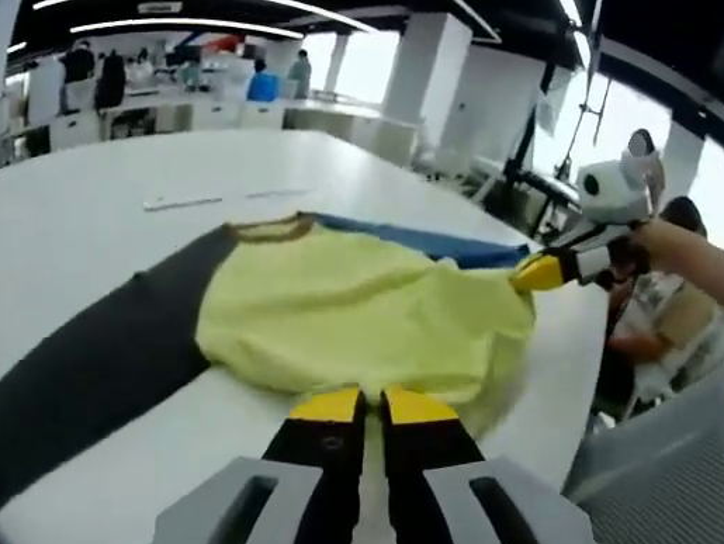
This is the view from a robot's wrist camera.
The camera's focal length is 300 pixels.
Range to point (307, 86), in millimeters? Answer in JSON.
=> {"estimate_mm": 3239}
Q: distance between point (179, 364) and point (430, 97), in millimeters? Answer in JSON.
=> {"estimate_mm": 4287}
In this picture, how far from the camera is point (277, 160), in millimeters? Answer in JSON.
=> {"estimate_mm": 667}
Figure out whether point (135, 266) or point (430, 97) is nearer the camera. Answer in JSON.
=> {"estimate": "point (135, 266)"}
